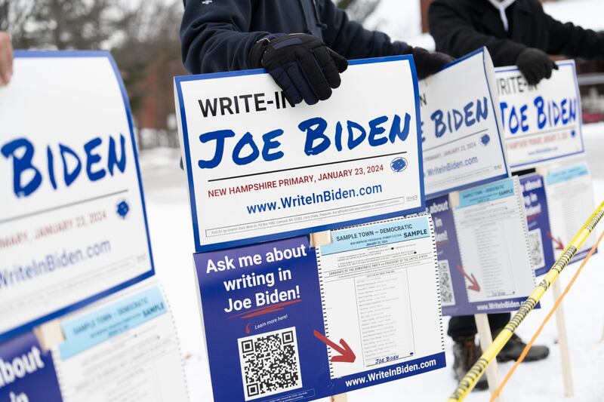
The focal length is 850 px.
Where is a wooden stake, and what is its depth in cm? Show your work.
Location: (562, 342)
Edges: (555, 280), (570, 397)
Size in pixels = sqrt((570 - 555)^2 + (397 - 280)^2) = 118 px
Actual size ≈ 32.7 cm
Distance = focal length * actual size / size in pixels = 850 * 32.7 / 118 = 235.6 cm
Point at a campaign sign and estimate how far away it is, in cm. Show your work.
Location: (300, 153)
Edges: (186, 169), (417, 135)
Size in pixels = sqrt((417 - 186)^2 + (169 - 135)^2) = 233 px
Actual size ≈ 48.8 cm
Distance = focal length * actual size / size in pixels = 850 * 48.8 / 233 = 178.0 cm
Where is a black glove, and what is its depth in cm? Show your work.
Location: (300, 65)
Edges: (252, 46), (340, 82)
Size in pixels = sqrt((340 - 252)^2 + (82 - 46)^2) = 95 px
Actual size ≈ 19.0 cm
Distance = focal length * actual size / size in pixels = 850 * 19.0 / 95 = 170.0 cm
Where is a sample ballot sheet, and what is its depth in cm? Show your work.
Location: (381, 291)
Edges: (372, 368), (389, 222)
Size in pixels = sqrt((389 - 372)^2 + (368 - 222)^2) = 147 px
Actual size ≈ 32.0 cm
Distance = focal length * actual size / size in pixels = 850 * 32.0 / 147 = 185.0 cm
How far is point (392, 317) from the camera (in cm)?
186.6
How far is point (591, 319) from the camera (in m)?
2.983
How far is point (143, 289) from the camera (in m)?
1.578
